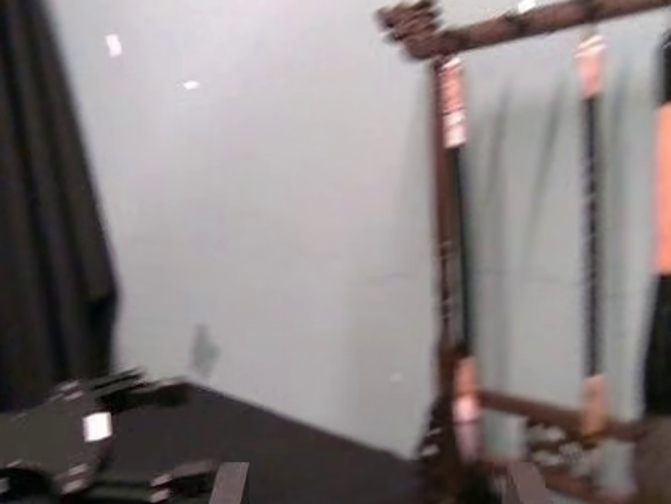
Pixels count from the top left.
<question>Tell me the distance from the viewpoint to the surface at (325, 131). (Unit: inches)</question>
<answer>23.2 in</answer>
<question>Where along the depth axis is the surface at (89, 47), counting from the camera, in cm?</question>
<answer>91.3 cm</answer>
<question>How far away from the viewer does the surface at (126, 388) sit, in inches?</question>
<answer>14.6 in</answer>
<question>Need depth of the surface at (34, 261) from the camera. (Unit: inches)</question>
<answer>35.2 in</answer>
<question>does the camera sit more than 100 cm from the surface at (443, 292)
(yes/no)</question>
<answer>no</answer>
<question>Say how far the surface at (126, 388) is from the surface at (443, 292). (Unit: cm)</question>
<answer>20.6 cm</answer>
